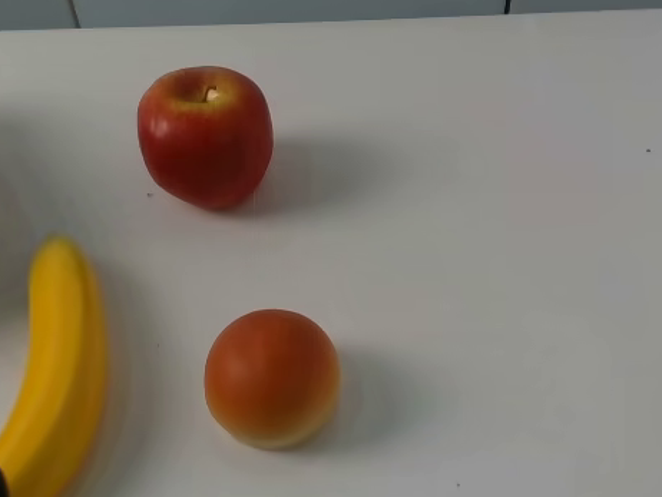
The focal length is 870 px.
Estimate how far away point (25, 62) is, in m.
0.64
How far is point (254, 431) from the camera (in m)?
0.41
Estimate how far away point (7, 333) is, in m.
0.48
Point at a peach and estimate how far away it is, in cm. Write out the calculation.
Pixel: (272, 377)
Endpoints: (272, 310), (272, 449)
Size in the image = 449 - 310 = 139 px
True size ≈ 6.7 cm
Distance from the camera = focal length × true size / size in the image = 870 × 6.7 / 139 = 41.9 cm
